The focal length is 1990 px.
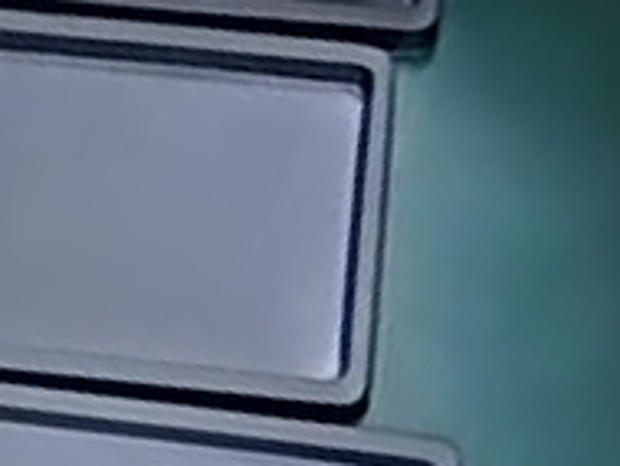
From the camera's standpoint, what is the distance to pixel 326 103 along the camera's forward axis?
1.641 ft

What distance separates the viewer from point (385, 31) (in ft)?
1.638

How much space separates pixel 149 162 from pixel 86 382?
65 millimetres

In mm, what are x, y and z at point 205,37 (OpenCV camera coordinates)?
(-26, -49, 501)

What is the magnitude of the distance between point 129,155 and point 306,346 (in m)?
0.067

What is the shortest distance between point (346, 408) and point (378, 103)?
3.08 inches

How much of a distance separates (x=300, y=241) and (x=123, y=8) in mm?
74

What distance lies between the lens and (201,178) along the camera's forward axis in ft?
1.651

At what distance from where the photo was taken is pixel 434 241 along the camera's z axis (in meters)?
0.494

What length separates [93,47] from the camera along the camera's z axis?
1.645ft

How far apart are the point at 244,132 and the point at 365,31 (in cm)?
4.0

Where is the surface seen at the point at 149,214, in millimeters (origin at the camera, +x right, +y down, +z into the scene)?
(-41, -5, 505)

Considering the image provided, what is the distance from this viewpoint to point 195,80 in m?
0.503

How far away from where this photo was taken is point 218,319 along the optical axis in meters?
0.499

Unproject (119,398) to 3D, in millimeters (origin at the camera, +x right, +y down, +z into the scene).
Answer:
(-45, 39, 471)

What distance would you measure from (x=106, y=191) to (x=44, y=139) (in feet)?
0.069

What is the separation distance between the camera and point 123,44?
0.501 m

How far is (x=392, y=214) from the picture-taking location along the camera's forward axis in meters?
0.494
